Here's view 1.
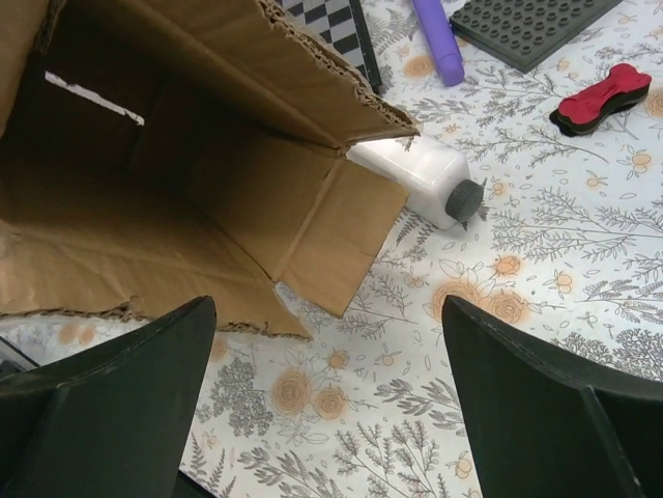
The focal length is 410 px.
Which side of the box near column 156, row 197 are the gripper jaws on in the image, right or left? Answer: right
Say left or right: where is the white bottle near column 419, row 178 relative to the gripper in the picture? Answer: right
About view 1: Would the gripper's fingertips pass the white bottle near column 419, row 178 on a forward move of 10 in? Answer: Yes
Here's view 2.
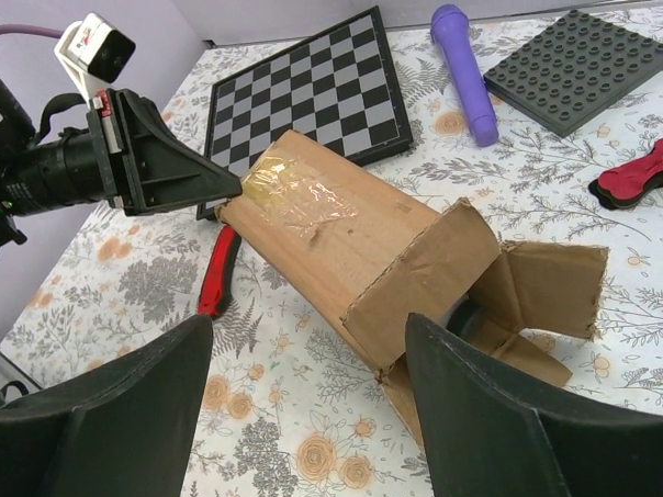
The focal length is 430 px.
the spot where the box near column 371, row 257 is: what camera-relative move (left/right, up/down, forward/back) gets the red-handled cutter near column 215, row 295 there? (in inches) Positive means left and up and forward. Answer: -6.1, 1.6, -10.0
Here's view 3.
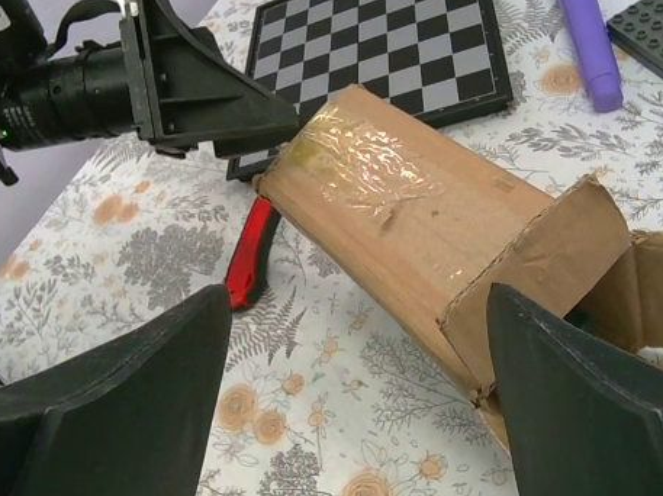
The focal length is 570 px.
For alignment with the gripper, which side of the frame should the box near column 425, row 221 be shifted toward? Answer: left
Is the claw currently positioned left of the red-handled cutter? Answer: No
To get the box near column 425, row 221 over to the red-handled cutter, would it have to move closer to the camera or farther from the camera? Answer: farther
